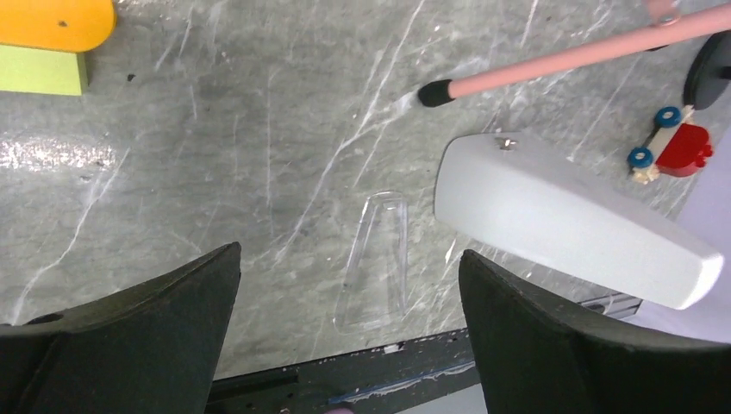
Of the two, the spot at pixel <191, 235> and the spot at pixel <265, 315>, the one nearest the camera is the spot at pixel <191, 235>.
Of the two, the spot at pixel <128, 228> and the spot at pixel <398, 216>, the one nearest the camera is the spot at pixel <128, 228>.
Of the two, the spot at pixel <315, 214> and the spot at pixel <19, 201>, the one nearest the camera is the spot at pixel <19, 201>.
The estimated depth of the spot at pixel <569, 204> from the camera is 26.9 centimetres.
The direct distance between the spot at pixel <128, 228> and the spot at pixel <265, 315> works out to 13.3 centimetres.
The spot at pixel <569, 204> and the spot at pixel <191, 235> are 27.1 centimetres apart.
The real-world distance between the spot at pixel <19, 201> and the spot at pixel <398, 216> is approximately 26.8 centimetres.
